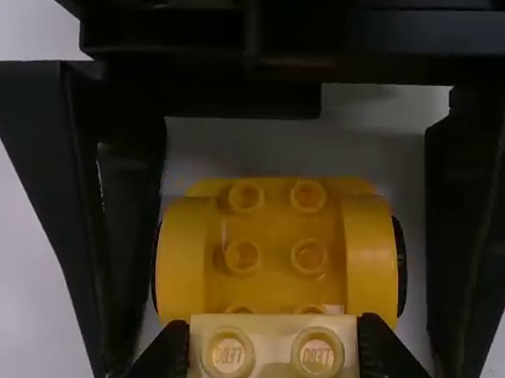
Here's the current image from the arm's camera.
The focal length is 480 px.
**Question:** how far is the yellow block at (249, 246) in front of gripper along the direction its pointing
Use cm. Round it.
**Answer:** Approx. 3 centimeters.

